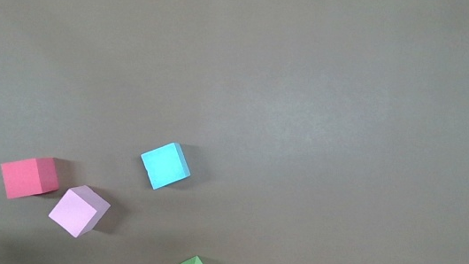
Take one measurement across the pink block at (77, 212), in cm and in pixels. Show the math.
True size: about 7.7 cm
Edges: (64, 229), (93, 192)
Size in the image = sqrt((93 - 64)^2 + (229 - 192)^2) = 47 px
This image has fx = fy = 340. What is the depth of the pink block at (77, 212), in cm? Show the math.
Depth = focal length * true size / size in the image = 340 * 7.7 / 47 = 55.7 cm
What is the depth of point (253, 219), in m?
0.626
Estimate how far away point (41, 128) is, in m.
0.616
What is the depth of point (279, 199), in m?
0.623
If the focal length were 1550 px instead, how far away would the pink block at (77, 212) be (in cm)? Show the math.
Depth = focal length * true size / size in the image = 1550 * 7.7 / 47 = 253.9 cm
